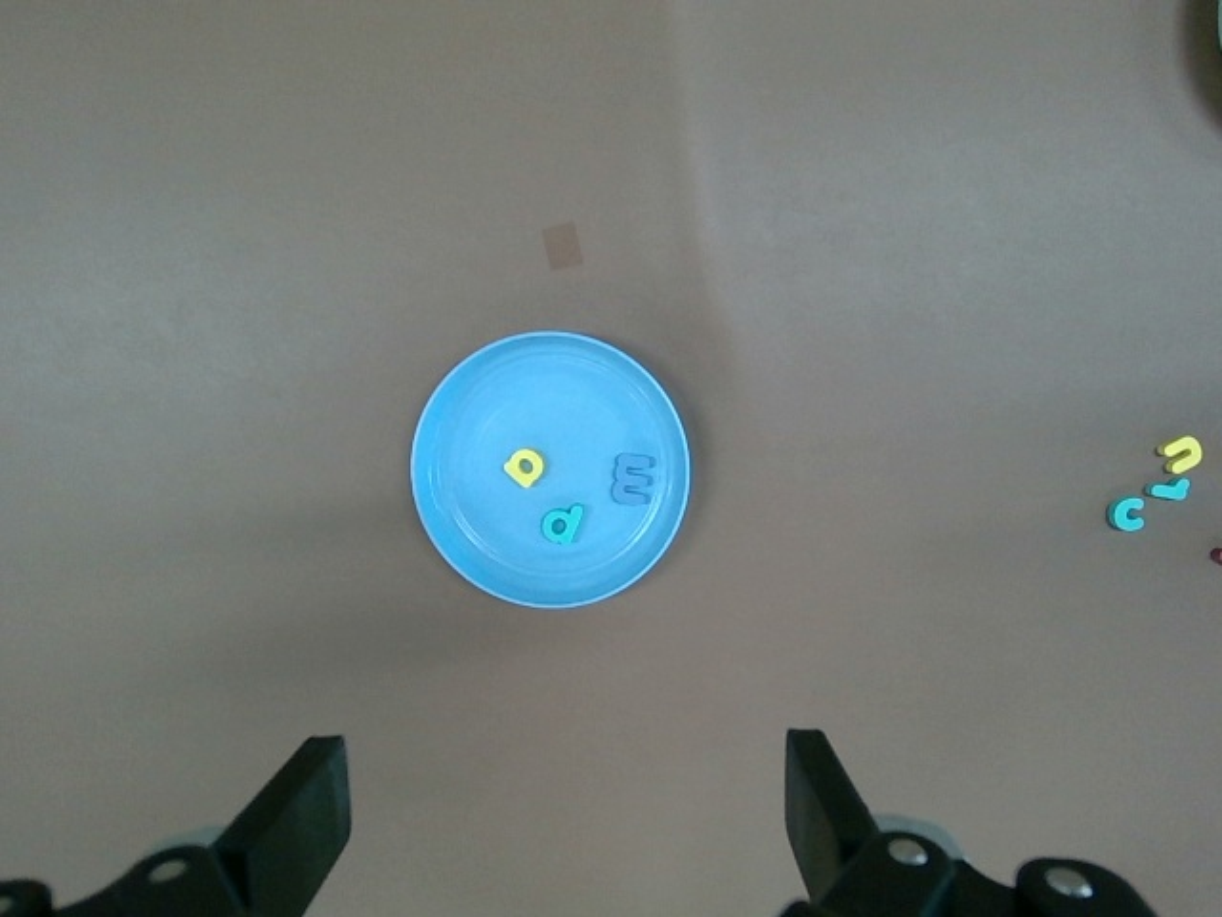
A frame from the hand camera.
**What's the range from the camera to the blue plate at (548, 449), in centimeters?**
Estimated at 54.1 centimeters.

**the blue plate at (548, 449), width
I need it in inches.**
Something like 7.7 inches.

